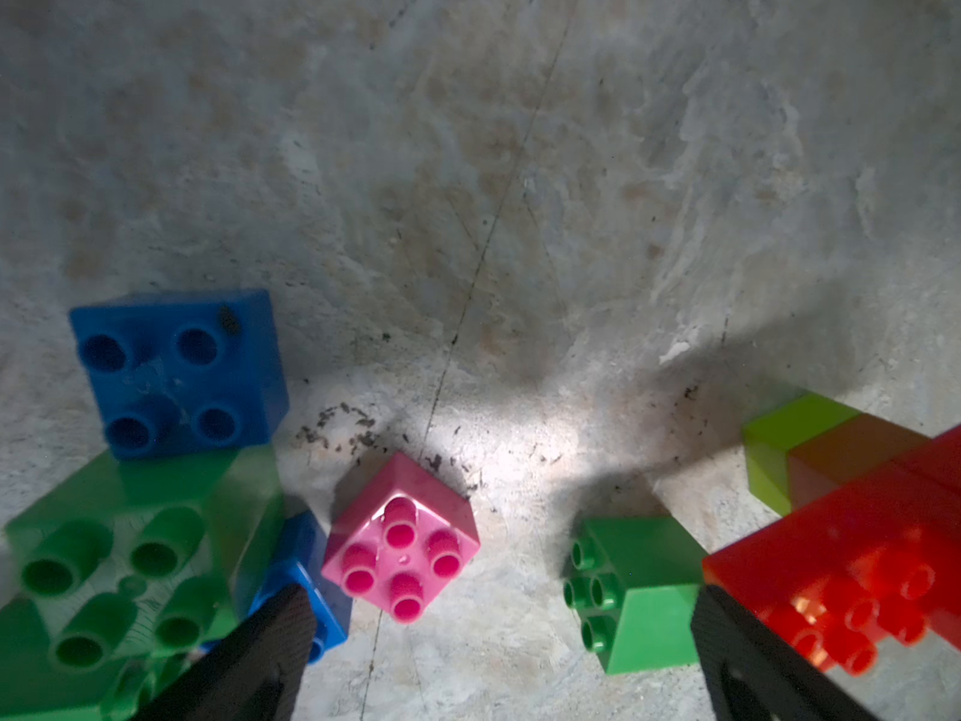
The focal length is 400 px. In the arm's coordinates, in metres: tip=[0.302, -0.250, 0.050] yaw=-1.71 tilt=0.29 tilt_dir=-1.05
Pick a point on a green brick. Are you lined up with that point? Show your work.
Green brick: at (631, 589)
Going straight down, the gripper lands at: (471, 485)
Error right in the picture ≈ 0.043 m
Error up in the picture ≈ -0.021 m
Picture right, in the arm's axes = (cos(yaw), sin(yaw)) = (cos(-1.71), sin(-1.71)) = (-0.139, -0.990)
Picture up, in the arm's axes = (-sin(yaw), cos(yaw)) = (0.990, -0.139)
Move = error right × picture right + error up × picture up = 0.043 × (-0.139, -0.990) + (-0.021) × (0.990, -0.139) = (-0.027, -0.040) m
New position = tip + move = (0.302, -0.250) + (-0.027, -0.040) = (0.275, -0.290) m
Distance to move = √((-0.027)² + (-0.040)²) = 0.048 m
Lined up (within 0.02 m)? 0.048 ≥ 0.02, so no
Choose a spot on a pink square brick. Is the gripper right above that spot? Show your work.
Pink square brick: at (403, 536)
Going straight down, the gripper lands at: (471, 485)
Error right in the picture ≈ -0.022 m
Error up in the picture ≈ 0.001 m
Picture right, in the arm's axes = (cos(yaw), sin(yaw)) = (cos(-1.71), sin(-1.71)) = (-0.139, -0.990)
Picture up, in the arm's axes = (-sin(yaw), cos(yaw)) = (0.990, -0.139)
Move = error right × picture right + error up × picture up = -0.022 × (-0.139, -0.990) + 0.001 × (0.990, -0.139) = (0.004, 0.022) m
New position = tip + move = (0.302, -0.250) + (0.004, 0.022) = (0.306, -0.228) m
Distance to move = √(0.004² + 0.022²) = 0.022 m
Lined up (within 0.02 m)? 0.022 ≥ 0.02, so no
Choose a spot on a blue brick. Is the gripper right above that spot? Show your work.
Blue brick: at (179, 356)
Going straight down, the gripper lands at: (471, 485)
Error right in the picture ≈ -0.064 m
Error up in the picture ≈ 0.054 m
Picture right, in the arm's axes = (cos(yaw), sin(yaw)) = (cos(-1.71), sin(-1.71)) = (-0.139, -0.990)
Picture up, in the arm's axes = (-sin(yaw), cos(yaw)) = (0.990, -0.139)
Move = error right × picture right + error up × picture up = -0.064 × (-0.139, -0.990) + 0.054 × (0.990, -0.139) = (0.062, 0.056) m
New position = tip + move = (0.302, -0.250) + (0.062, 0.056) = (0.364, -0.194) m
Distance to move = √(0.062² + 0.056²) = 0.084 m
Lined up (within 0.02 m)? 0.084 ≥ 0.02, so no
